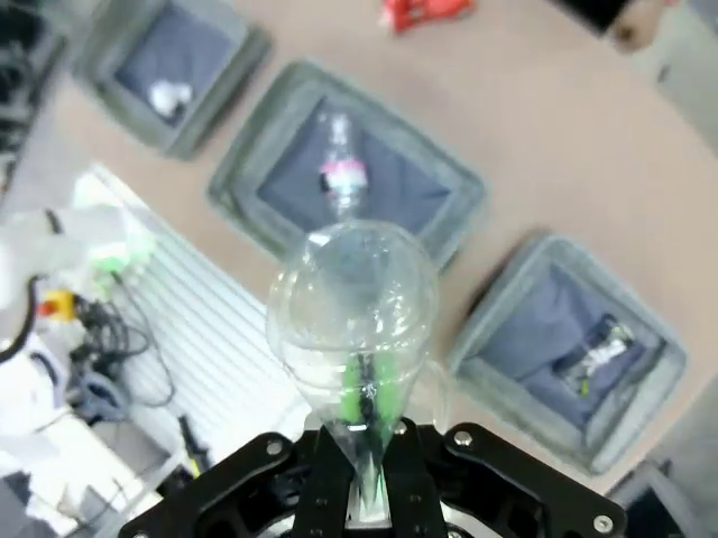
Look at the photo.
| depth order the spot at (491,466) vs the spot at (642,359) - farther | the spot at (642,359) |
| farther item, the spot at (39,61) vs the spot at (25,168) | the spot at (25,168) |
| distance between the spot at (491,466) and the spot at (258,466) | 59 millimeters |
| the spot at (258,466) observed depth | 97 millimeters |
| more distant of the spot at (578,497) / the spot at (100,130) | the spot at (100,130) |
